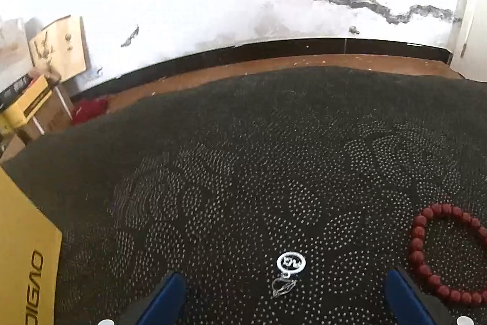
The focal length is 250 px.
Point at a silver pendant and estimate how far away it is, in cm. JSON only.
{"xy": [291, 263], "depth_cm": 11.8}
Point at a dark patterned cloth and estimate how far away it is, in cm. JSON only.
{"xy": [208, 181], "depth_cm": 15.1}
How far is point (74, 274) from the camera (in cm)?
11.2
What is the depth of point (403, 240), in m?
0.12
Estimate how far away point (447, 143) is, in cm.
16.8
